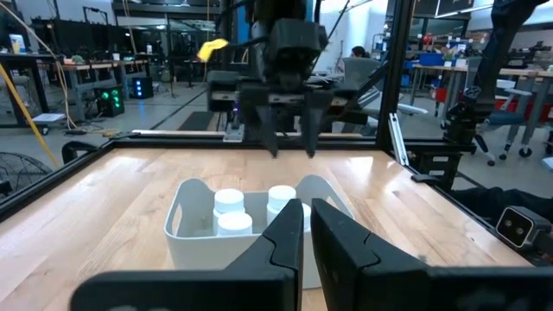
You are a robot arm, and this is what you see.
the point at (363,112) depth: 3.2 feet
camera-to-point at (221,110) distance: 1.1 feet
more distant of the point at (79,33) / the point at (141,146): the point at (79,33)
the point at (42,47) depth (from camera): 10.5 feet
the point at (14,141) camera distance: 9.1 feet
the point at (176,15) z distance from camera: 13.8 feet
